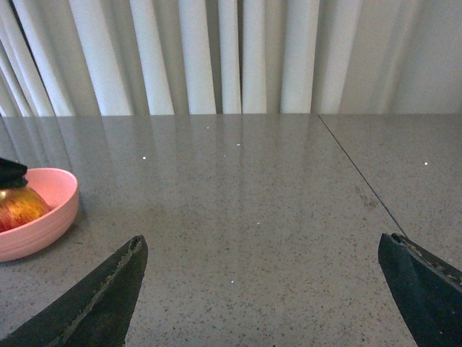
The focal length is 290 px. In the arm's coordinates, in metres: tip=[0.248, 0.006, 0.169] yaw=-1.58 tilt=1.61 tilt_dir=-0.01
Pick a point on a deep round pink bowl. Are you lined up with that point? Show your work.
Deep round pink bowl: pixel (56, 184)
Spot straight below the gripper: below the image
Error right in the image ~ -0.236 m
Error up in the image ~ 0.240 m
Image right, in the arm's axes = (cos(yaw), sin(yaw)) = (cos(-1.58), sin(-1.58)) = (-0.009, -1.000)
Image up, in the arm's axes = (-sin(yaw), cos(yaw)) = (1.000, -0.009)
Move = error right * image right + error up * image up = -0.236 * (-0.009, -1.000) + 0.240 * (1.000, -0.009) = (0.242, 0.234) m
Target = tip + move = (0.248, 0.006) + (0.242, 0.234) = (0.490, 0.240) m
Distance to move = sqrt(0.242**2 + 0.234**2) = 0.337 m
Lined up (within 0.02 m)? 0.337 >= 0.02, so no
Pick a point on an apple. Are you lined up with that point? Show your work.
Apple: pixel (22, 204)
Spot straight below the gripper: below the image
Error right in the image ~ -0.227 m
Error up in the image ~ 0.167 m
Image right, in the arm's axes = (cos(yaw), sin(yaw)) = (cos(-1.58), sin(-1.58)) = (-0.009, -1.000)
Image up, in the arm's axes = (-sin(yaw), cos(yaw)) = (1.000, -0.009)
Move = error right * image right + error up * image up = -0.227 * (-0.009, -1.000) + 0.167 * (1.000, -0.009) = (0.169, 0.225) m
Target = tip + move = (0.248, 0.006) + (0.169, 0.225) = (0.417, 0.231) m
Distance to move = sqrt(0.169**2 + 0.225**2) = 0.281 m
Lined up (within 0.02 m)? 0.281 >= 0.02, so no
